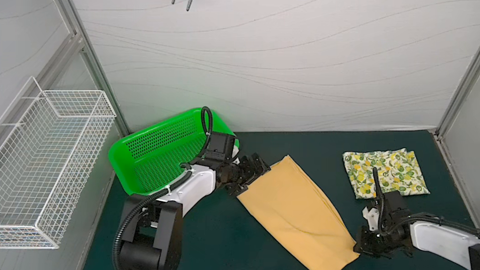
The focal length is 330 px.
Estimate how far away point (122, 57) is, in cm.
102.3
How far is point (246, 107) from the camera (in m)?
1.191
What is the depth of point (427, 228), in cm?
64.1
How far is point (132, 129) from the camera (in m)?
1.262
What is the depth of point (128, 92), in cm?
112.2
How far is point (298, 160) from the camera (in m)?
1.148
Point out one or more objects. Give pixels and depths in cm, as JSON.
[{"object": "white wire basket", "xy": [45, 151], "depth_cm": 75.6}, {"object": "green plastic basket", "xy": [148, 161], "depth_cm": 114.3}]
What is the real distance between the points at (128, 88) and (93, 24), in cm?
22.7
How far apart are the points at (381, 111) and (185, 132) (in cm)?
72.0
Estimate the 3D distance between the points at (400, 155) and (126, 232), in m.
0.932
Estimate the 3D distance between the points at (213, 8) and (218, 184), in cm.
50.0
